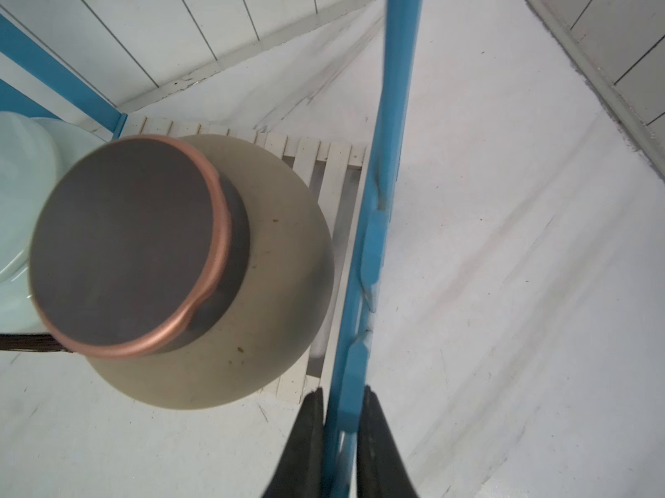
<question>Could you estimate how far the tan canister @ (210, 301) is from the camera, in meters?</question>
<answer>0.093 meters</answer>
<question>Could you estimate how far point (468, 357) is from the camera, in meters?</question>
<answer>0.218 meters</answer>
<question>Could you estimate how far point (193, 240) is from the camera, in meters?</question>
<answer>0.090 meters</answer>
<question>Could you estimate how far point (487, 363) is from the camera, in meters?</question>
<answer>0.216 meters</answer>
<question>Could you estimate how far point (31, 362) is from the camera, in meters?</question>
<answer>0.260 meters</answer>
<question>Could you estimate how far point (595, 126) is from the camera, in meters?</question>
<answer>0.248 meters</answer>
